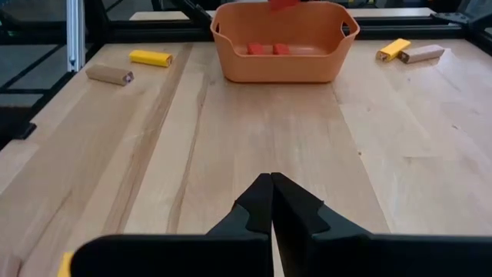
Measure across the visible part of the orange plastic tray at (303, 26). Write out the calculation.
Actual span ≈ 18.7 cm
Opposite edges: (215, 41), (352, 41)
Span in the image = 352 − 215 = 137 px
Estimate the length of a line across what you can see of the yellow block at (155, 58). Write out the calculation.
Actual span ≈ 7.6 cm
Opposite edges: (129, 55), (171, 60)
Span in the image = √((171 − 129)² + (60 − 55)²) = 42 px
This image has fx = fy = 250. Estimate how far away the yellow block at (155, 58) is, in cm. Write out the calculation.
Distance = focal length × actual span / span in the image = 250 × 7.6 / 42 = 45.2 cm
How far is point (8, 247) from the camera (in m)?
0.210
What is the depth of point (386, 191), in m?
0.241
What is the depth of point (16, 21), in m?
0.512
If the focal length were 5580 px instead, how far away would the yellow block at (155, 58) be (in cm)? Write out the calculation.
Distance = focal length × actual span / span in the image = 5580 × 7.6 / 42 = 1009.7 cm
